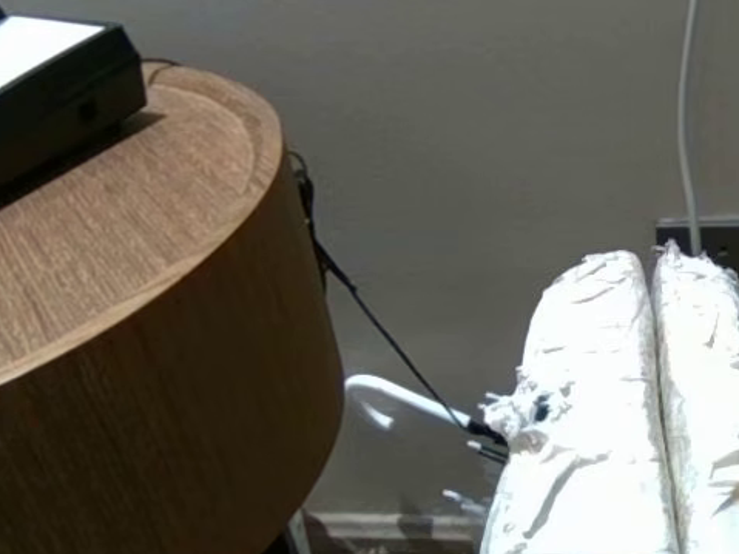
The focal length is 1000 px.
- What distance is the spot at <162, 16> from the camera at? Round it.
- The camera is 78 cm from the spot at <162, 16>.
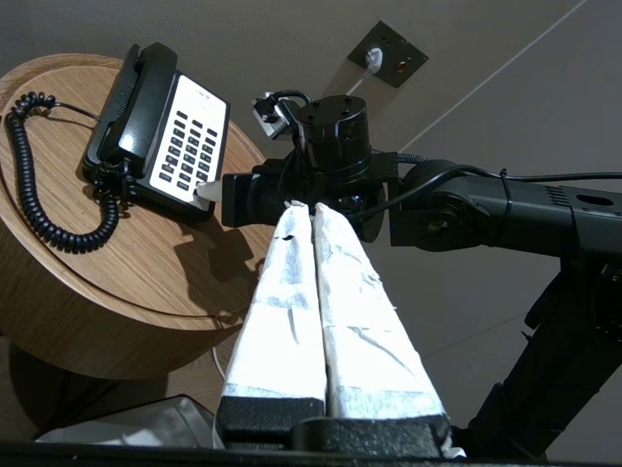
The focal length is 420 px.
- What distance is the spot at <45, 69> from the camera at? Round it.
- The camera is 46 cm from the spot at <45, 69>.
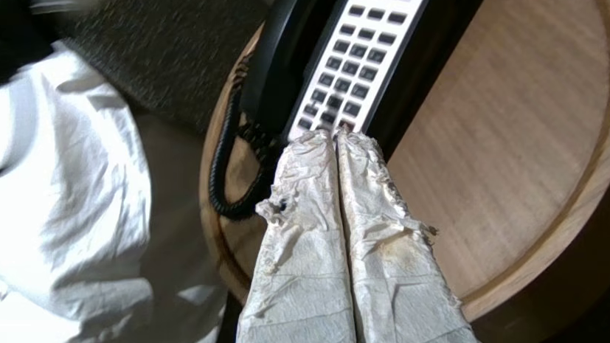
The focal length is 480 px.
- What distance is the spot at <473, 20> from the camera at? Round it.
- The camera is 38 cm from the spot at <473, 20>.
